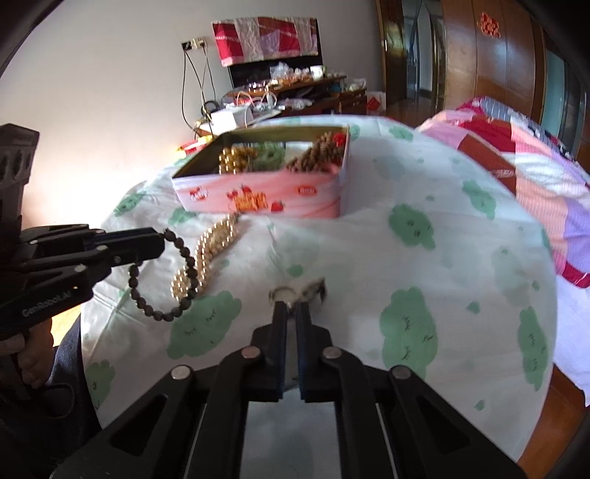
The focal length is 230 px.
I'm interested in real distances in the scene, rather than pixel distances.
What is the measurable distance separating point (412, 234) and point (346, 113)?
1.854m

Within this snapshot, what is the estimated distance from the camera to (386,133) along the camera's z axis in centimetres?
32.3

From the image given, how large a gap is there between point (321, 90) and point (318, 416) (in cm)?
194.2

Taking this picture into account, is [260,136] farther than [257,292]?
Yes

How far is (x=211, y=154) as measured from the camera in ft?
0.986

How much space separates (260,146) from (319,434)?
0.342 metres

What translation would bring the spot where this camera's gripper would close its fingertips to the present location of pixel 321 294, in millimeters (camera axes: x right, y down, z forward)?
(23, -5, 30)

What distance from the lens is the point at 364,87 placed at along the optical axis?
1.486 meters

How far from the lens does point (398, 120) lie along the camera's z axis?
2.030 meters

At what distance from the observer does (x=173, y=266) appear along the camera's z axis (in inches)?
7.87

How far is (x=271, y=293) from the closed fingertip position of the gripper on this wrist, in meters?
0.041

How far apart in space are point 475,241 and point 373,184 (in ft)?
0.432

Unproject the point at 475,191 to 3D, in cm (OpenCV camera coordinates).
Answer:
(23.0, -7.3, 19.9)

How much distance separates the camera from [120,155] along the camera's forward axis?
3.403ft

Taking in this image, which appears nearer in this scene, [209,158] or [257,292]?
[257,292]

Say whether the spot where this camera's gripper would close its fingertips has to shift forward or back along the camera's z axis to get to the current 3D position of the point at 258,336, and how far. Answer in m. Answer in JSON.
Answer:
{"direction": "back", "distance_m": 0.036}

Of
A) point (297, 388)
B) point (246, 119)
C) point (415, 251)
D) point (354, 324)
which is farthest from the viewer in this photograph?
point (246, 119)

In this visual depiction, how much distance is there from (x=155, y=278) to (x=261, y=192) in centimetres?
13.3

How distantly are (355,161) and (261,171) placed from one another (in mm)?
126

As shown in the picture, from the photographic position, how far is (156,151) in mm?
1203

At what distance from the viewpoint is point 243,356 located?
7.6cm

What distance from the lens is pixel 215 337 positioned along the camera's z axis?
0.149m

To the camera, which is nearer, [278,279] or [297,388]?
[297,388]

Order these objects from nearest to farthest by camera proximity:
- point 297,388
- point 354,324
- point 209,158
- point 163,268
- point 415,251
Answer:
point 297,388
point 354,324
point 415,251
point 163,268
point 209,158

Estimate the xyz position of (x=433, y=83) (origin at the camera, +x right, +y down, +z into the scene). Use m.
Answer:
(2.770, -3.176, 2.701)

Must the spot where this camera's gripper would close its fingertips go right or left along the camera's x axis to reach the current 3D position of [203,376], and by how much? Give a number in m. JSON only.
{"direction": "left", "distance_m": 0.032}

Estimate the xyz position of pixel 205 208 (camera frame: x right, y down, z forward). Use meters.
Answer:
(-0.095, -0.049, 0.247)
